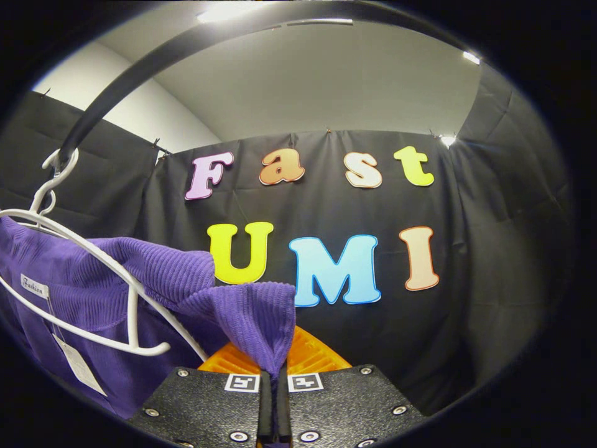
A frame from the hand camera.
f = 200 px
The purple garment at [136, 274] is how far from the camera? about 10.0 centimetres
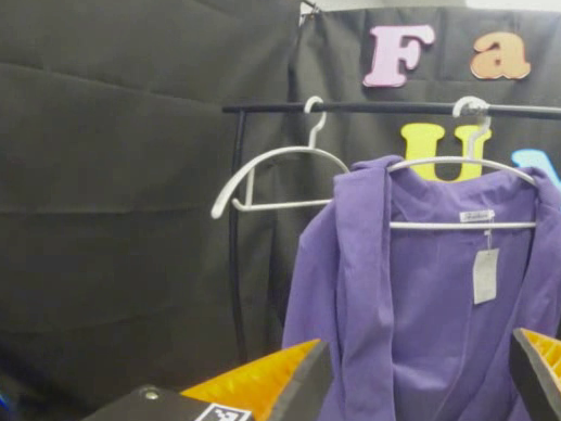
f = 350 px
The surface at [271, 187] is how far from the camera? about 137.8 centimetres
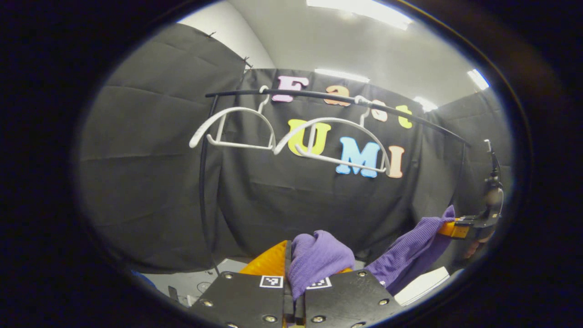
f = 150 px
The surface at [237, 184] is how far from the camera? about 106.0 centimetres
